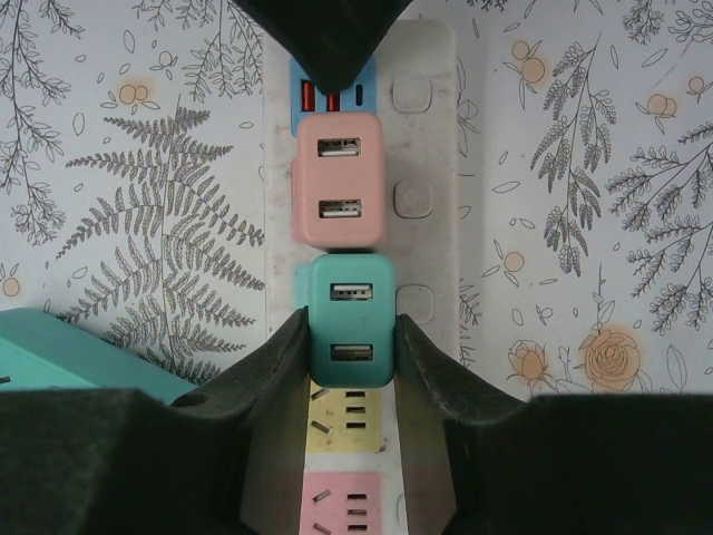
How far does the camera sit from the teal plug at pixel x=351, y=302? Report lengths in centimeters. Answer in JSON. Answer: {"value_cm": 12.9}
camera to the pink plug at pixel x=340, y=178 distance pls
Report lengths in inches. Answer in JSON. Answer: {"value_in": 5.0}
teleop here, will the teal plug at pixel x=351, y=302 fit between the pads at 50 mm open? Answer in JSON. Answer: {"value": true}
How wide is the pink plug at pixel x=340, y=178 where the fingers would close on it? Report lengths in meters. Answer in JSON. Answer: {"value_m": 0.027}
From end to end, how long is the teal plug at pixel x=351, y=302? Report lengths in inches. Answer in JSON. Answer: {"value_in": 1.6}
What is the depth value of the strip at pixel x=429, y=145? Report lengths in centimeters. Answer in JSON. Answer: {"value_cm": 17.3}
